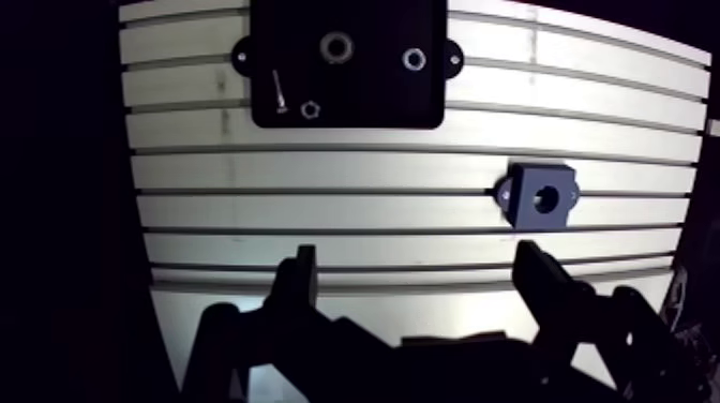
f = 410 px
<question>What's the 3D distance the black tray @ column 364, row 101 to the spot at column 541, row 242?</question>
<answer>294 millimeters.</answer>
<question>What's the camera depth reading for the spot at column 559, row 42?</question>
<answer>403 millimeters.</answer>
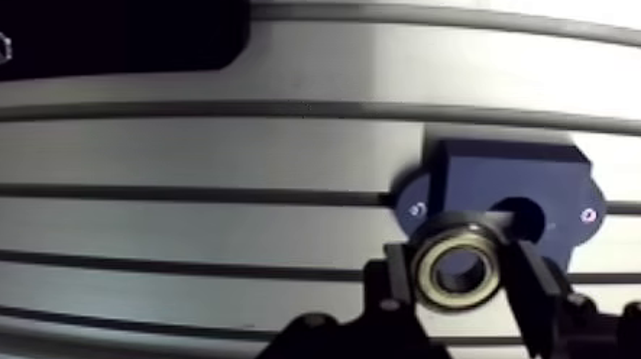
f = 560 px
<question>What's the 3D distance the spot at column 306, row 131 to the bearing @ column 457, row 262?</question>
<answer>130 millimeters.</answer>
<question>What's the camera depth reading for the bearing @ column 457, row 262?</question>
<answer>177 millimeters.</answer>
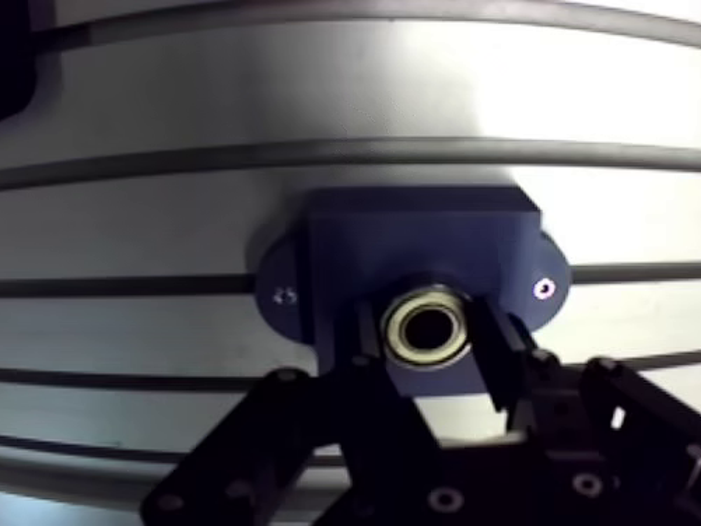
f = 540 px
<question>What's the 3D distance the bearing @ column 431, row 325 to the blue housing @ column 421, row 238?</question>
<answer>30 millimeters.</answer>
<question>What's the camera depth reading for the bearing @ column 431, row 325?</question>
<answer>179 millimeters.</answer>
